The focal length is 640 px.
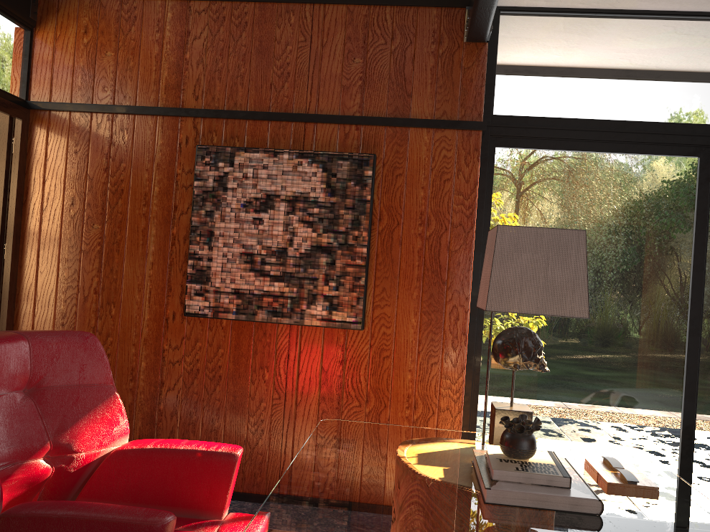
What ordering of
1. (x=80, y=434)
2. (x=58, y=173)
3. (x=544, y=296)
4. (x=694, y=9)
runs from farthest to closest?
(x=58, y=173)
(x=694, y=9)
(x=544, y=296)
(x=80, y=434)

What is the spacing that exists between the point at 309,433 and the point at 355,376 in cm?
37

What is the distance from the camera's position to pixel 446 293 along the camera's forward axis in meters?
3.14

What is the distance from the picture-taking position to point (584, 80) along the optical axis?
10.4ft

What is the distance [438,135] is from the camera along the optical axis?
3.16 metres

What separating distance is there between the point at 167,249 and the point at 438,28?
1767 millimetres

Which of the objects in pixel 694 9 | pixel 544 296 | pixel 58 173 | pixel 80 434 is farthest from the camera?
pixel 58 173

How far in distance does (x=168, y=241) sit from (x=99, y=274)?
41 cm

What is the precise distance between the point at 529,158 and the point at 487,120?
28 centimetres

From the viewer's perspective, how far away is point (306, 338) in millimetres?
3199

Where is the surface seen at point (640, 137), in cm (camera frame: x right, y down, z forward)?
(140, -63, 312)

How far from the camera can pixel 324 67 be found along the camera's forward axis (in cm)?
322

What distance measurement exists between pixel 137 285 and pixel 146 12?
1.43 metres

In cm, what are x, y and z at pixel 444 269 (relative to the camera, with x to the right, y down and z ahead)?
(44, 2, 314)

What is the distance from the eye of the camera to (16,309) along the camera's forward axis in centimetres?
336

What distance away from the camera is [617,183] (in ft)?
10.3

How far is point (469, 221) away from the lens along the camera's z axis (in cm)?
313

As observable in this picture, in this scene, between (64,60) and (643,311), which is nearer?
(643,311)

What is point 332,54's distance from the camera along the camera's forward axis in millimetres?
3219

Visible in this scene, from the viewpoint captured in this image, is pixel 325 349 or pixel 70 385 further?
pixel 325 349

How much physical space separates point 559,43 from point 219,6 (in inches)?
68.4

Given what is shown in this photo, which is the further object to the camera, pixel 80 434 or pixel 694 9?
pixel 694 9

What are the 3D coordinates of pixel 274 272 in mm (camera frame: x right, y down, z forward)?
(-399, 30, 3159)
